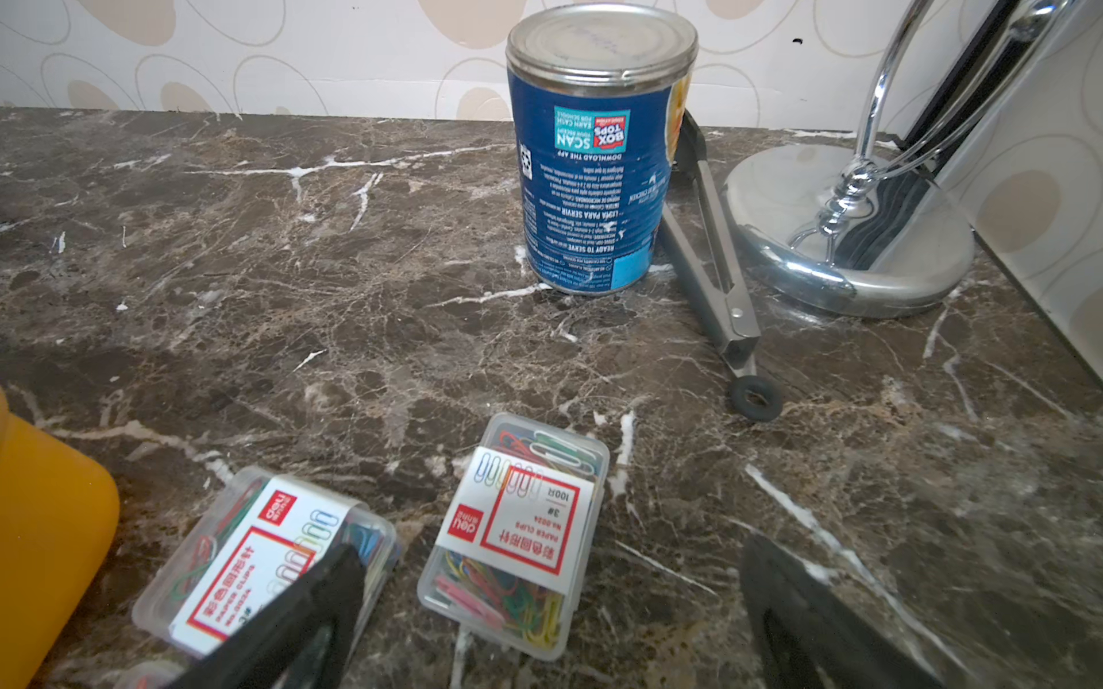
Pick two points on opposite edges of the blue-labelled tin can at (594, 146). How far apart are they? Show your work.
Physical span: about 7.5 cm
Opposite edges: (515, 129), (671, 163)
Span in the image = sqrt((671 - 515)^2 + (163 - 129)^2) = 160 px
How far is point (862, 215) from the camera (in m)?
0.237
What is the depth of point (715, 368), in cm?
20.2
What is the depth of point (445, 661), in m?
0.135
